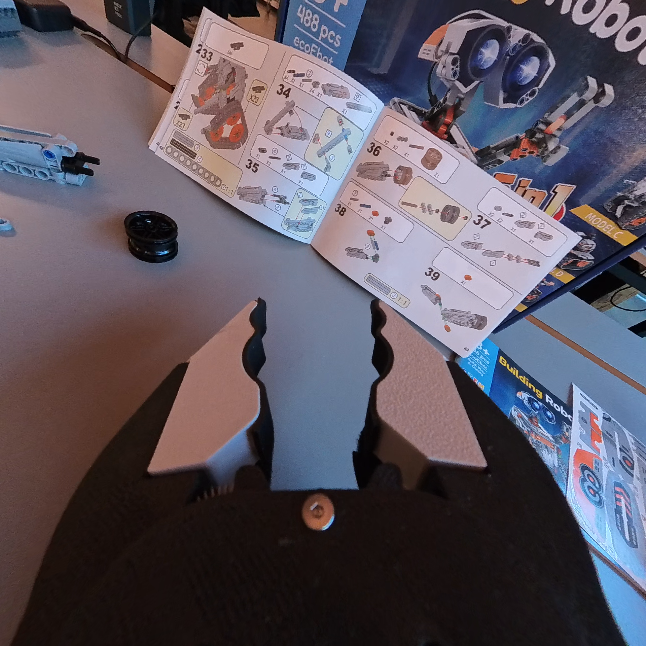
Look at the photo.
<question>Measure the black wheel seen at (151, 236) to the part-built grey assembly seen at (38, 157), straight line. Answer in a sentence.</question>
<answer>The 3D distance between the black wheel seen at (151, 236) and the part-built grey assembly seen at (38, 157) comes to 94mm.</answer>
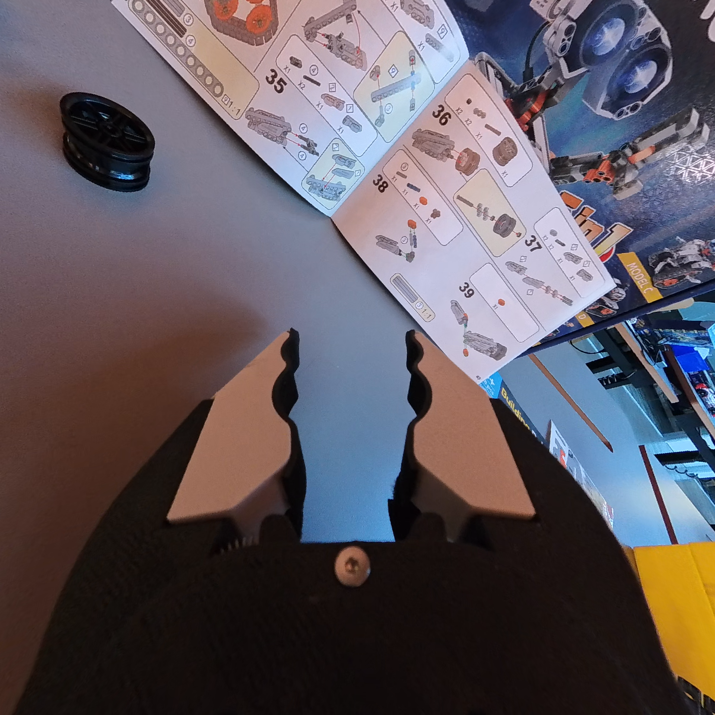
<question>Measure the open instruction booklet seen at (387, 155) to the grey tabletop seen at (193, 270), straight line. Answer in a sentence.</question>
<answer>The 3D distance between the open instruction booklet seen at (387, 155) and the grey tabletop seen at (193, 270) comes to 153mm.</answer>
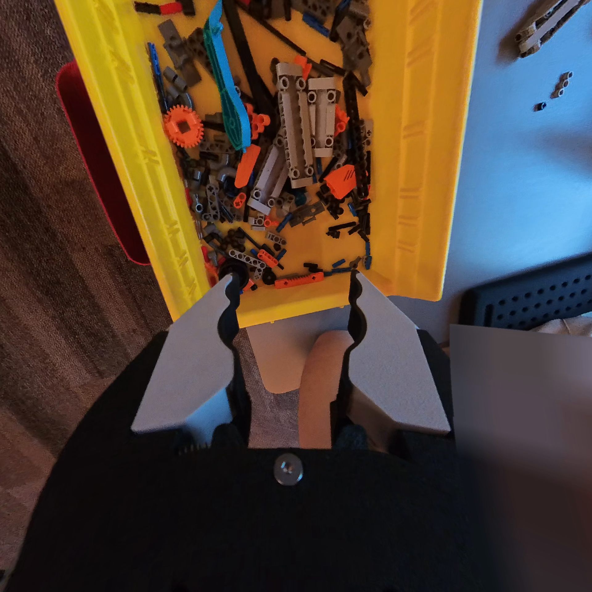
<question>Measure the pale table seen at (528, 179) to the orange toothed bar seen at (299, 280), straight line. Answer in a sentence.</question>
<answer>The 3D distance between the pale table seen at (528, 179) and the orange toothed bar seen at (299, 280) comes to 315mm.</answer>
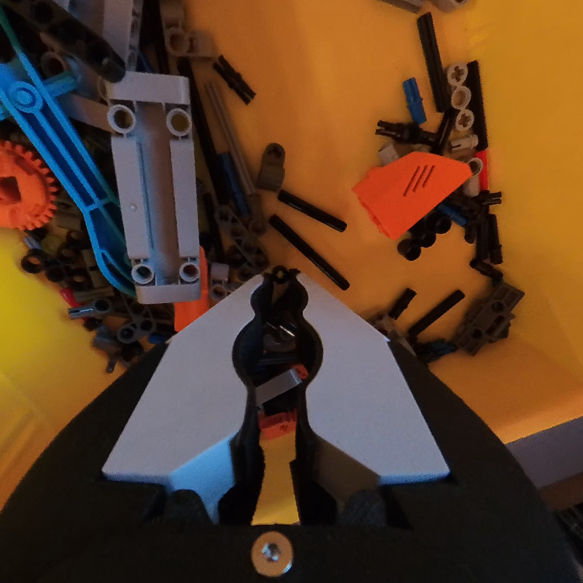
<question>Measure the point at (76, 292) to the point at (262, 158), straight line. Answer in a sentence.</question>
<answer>The 3D distance between the point at (76, 292) and the point at (262, 158) comes to 92mm.</answer>
